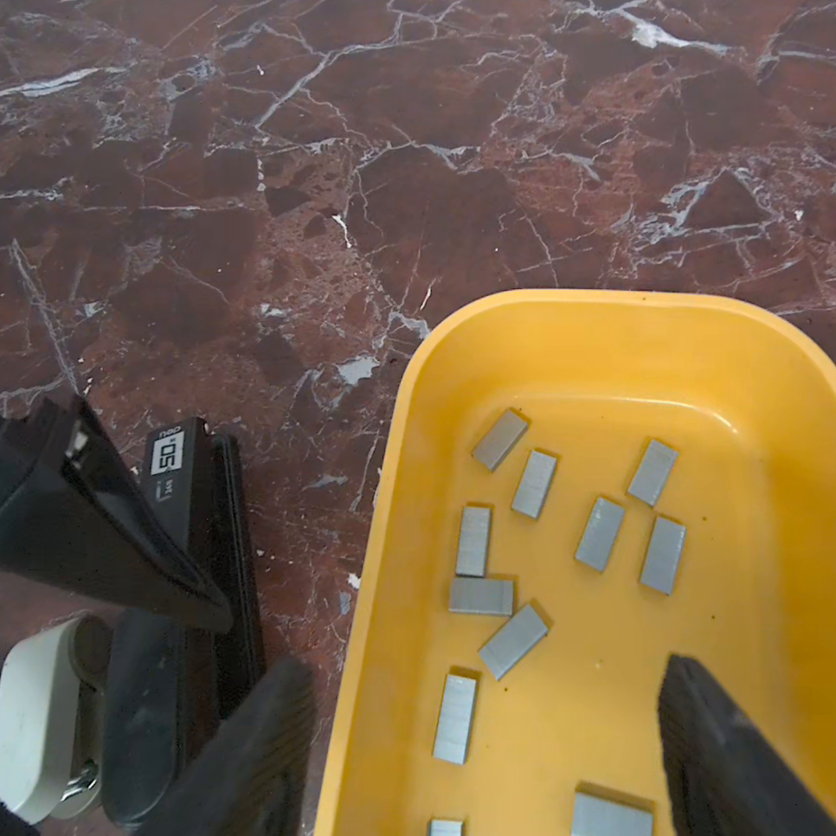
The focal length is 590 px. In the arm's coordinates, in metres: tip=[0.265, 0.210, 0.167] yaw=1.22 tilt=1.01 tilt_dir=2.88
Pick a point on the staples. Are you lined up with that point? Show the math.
Staples: pixel (601, 533)
Going straight down, the gripper lands at: (532, 703)
Error right in the image: about 0.032 m
Error up in the image: about 0.058 m
Image right, in the arm's axes = (cos(yaw), sin(yaw)) = (cos(1.22), sin(1.22)) = (0.344, 0.939)
Image up, in the arm's axes = (-sin(yaw), cos(yaw)) = (-0.939, 0.344)
Move = error right * image right + error up * image up = 0.032 * (0.344, 0.939) + 0.058 * (-0.939, 0.344) = (-0.043, 0.050) m
Target = tip + move = (0.265, 0.210) + (-0.043, 0.050) = (0.222, 0.260) m
Length of the move = sqrt((-0.043)^2 + 0.050^2) = 0.066 m
Lined up (within 0.02 m)? 0.066 >= 0.02, so no
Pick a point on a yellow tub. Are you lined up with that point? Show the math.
Yellow tub: pixel (614, 302)
Going straight down, the gripper lands at: (532, 703)
Error right in the image: about 0.043 m
Error up in the image: about 0.129 m
Image right, in the arm's axes = (cos(yaw), sin(yaw)) = (cos(1.22), sin(1.22)) = (0.344, 0.939)
Image up, in the arm's axes = (-sin(yaw), cos(yaw)) = (-0.939, 0.344)
Move = error right * image right + error up * image up = 0.043 * (0.344, 0.939) + 0.129 * (-0.939, 0.344) = (-0.106, 0.085) m
Target = tip + move = (0.265, 0.210) + (-0.106, 0.085) = (0.159, 0.295) m
Length of the move = sqrt((-0.106)^2 + 0.085^2) = 0.136 m
Lined up (within 0.02 m)? 0.136 >= 0.02, so no
